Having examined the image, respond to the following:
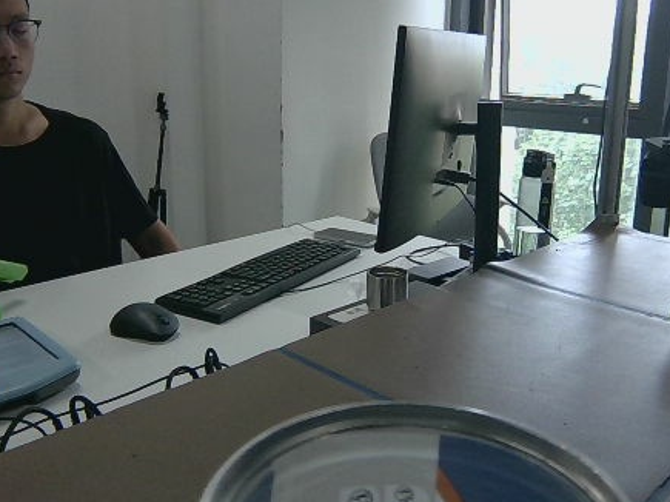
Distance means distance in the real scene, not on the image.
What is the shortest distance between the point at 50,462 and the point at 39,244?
36.30 inches

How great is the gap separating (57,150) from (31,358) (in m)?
0.64

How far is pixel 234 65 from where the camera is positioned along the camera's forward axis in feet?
7.90

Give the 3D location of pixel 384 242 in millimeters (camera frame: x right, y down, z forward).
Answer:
(70, -12, 1009)

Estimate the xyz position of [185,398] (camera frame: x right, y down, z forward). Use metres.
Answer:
(-0.138, 0.136, 0.675)

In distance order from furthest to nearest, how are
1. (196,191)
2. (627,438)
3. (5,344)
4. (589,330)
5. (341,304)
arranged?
1. (196,191)
2. (341,304)
3. (5,344)
4. (589,330)
5. (627,438)

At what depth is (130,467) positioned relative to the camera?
0.57 meters

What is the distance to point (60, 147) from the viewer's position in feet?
4.77

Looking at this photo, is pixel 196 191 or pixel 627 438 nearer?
pixel 627 438

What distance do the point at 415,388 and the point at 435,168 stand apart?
528mm

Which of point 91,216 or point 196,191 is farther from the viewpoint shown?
point 196,191

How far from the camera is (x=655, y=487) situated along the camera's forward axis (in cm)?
54.3

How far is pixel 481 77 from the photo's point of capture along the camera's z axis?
51.68 inches

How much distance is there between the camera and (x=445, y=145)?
3.860 ft

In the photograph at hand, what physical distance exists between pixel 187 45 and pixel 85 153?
1.09m

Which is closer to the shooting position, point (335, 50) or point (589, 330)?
point (589, 330)

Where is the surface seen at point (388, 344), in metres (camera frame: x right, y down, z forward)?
(0.060, 0.103, 0.799)

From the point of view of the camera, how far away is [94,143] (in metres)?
1.51

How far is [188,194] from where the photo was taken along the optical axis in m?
2.63

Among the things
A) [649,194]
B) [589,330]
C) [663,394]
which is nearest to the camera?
[649,194]

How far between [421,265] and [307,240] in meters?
0.29

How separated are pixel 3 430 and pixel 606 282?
79.3 centimetres

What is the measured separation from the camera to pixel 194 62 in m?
2.49
